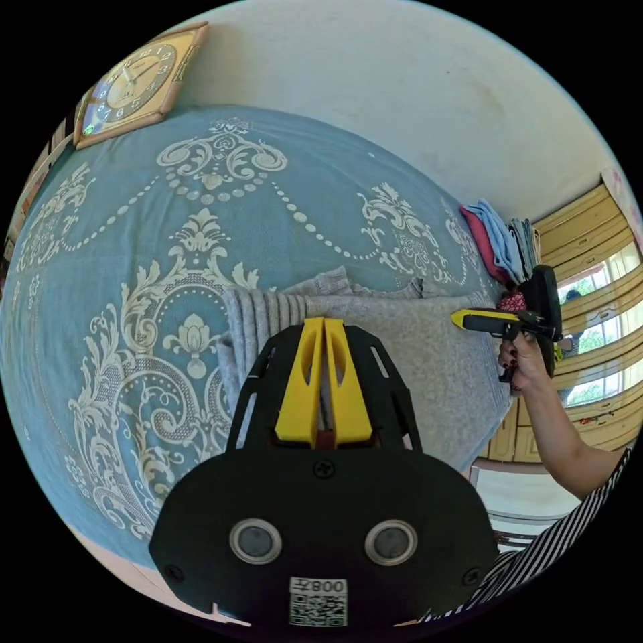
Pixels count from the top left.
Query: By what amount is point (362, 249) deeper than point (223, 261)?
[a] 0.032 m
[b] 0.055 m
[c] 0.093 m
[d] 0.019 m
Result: [c]
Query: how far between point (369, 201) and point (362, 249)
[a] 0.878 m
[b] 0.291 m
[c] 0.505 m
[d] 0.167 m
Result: [d]
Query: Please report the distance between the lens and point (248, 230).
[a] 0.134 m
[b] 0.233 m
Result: [b]
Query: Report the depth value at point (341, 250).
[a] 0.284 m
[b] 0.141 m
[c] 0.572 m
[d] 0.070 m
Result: [a]
